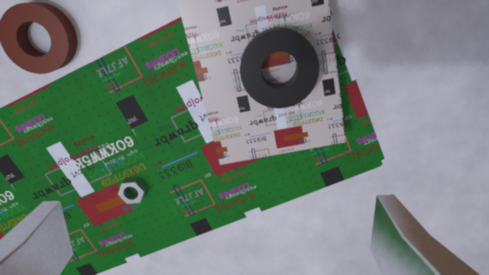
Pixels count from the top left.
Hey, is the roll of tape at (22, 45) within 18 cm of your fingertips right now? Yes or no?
no
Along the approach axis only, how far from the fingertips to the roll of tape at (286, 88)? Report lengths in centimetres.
Moving straight along its axis, the tool tip reaches the level of the roll of tape at (286, 88) after 22.6 cm.
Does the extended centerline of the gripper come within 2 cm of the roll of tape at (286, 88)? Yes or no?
no
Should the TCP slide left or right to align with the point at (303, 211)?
With respect to the fingers, the point at (303, 211) is located on the right.
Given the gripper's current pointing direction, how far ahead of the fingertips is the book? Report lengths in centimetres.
The fingertips would draw even with the book after a forward move of 24.6 cm.
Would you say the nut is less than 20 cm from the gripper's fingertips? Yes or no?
no
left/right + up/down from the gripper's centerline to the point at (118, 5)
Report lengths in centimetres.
You point straight at the point at (118, 5) after moving 11.3 cm left and 4.7 cm up.
